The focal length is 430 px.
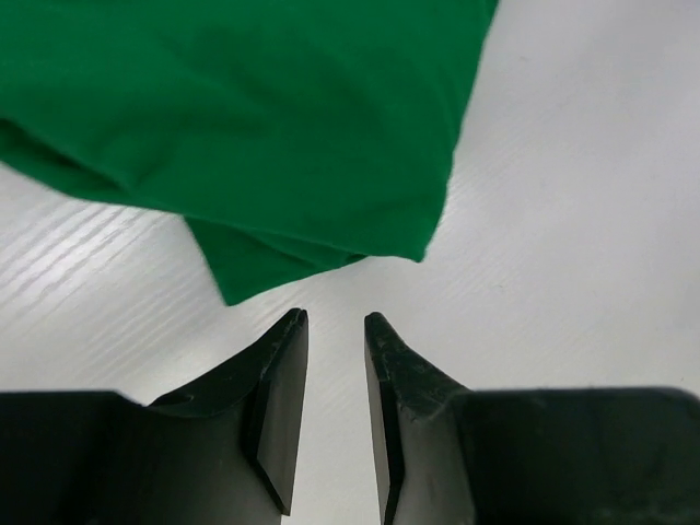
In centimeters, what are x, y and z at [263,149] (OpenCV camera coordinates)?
(-3.1, -4.1, 14.8)

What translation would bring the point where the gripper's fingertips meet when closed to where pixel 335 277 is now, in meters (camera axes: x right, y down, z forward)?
(-0.003, -0.012, 0.068)

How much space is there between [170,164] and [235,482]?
0.10 metres

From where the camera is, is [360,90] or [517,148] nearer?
[360,90]

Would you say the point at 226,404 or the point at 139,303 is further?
the point at 139,303

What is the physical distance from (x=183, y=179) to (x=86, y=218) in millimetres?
74

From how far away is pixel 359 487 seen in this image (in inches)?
10.01

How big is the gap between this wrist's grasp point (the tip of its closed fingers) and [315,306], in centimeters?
7.0

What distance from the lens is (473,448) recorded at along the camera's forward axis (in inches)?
1.24

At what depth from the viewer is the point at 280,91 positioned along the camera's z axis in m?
0.15

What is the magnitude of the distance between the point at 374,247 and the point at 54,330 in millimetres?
145

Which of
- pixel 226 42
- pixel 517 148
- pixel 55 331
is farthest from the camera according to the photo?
pixel 517 148

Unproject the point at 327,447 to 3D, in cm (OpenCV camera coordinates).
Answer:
(-1.4, 10.1, 24.1)

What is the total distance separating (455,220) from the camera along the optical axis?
0.754 ft

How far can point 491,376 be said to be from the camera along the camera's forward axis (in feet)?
0.87

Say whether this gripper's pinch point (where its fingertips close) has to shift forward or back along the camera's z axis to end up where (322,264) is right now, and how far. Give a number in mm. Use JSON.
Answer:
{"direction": "forward", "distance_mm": 47}

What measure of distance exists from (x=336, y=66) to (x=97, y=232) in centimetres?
12.1

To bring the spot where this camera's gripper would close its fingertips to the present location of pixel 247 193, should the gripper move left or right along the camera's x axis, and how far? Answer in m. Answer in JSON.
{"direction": "left", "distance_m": 0.030}

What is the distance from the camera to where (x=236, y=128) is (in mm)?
142

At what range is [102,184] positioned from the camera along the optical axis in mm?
128

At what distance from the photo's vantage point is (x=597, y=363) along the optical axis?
289mm

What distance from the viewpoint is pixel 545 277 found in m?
0.26

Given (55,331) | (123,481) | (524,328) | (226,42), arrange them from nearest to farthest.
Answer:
(123,481), (226,42), (55,331), (524,328)

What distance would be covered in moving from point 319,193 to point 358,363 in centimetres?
11.2

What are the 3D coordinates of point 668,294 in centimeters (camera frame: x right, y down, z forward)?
(21.8, 1.8, 29.3)

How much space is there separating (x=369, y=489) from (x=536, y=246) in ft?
0.58

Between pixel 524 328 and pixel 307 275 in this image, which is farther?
pixel 524 328
